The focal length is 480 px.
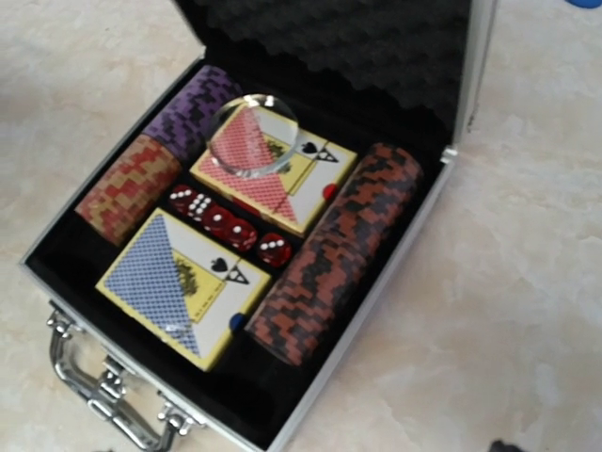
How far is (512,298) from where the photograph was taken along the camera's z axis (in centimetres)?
27.6

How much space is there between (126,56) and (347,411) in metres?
0.349

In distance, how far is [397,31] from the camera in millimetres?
227

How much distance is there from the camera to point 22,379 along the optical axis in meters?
0.286

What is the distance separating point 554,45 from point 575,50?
0.73 inches

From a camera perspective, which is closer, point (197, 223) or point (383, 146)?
point (383, 146)

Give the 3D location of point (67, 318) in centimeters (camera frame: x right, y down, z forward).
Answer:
(-13.8, 5.6, 27.0)

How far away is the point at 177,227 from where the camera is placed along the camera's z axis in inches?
11.56

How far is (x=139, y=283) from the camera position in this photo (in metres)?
0.280

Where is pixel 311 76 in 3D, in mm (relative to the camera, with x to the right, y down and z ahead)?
(10, -99, 312)

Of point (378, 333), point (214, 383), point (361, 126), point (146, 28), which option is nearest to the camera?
point (214, 383)

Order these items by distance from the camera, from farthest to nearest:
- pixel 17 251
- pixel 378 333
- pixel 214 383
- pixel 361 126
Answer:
pixel 17 251
pixel 361 126
pixel 378 333
pixel 214 383

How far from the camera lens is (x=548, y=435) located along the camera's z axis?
0.239 m

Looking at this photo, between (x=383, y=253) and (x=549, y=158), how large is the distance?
15.5 cm

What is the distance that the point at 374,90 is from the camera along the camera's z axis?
0.295 m

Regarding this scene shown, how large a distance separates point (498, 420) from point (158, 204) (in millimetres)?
246

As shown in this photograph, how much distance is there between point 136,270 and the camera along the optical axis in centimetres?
28.4

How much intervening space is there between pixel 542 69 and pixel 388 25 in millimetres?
200

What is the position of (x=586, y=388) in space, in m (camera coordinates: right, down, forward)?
(0.169, 0.095, 0.247)

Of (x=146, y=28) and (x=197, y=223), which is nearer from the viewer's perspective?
(x=197, y=223)

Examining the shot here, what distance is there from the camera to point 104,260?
29.9 centimetres

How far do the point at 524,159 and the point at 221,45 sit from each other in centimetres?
23.2
